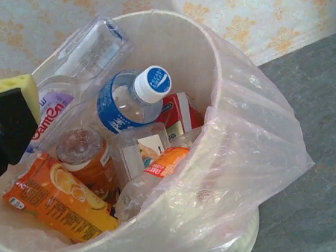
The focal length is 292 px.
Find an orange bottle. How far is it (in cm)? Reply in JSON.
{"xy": [60, 198], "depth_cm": 29.5}
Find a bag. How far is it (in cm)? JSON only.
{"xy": [250, 150], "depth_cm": 20.7}
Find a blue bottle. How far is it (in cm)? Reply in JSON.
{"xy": [124, 101], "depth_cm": 29.7}
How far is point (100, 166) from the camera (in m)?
0.327
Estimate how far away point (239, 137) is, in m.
0.200
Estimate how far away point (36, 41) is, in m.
0.502
